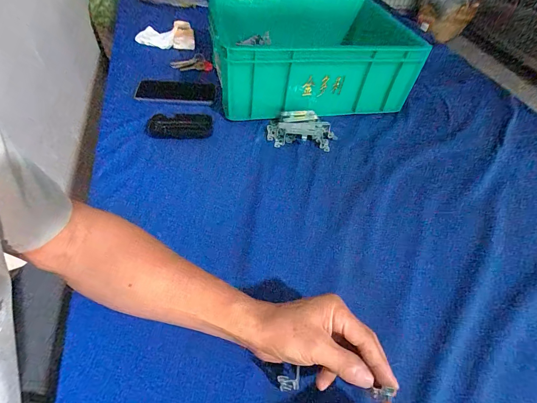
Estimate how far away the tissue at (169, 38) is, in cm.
79.4
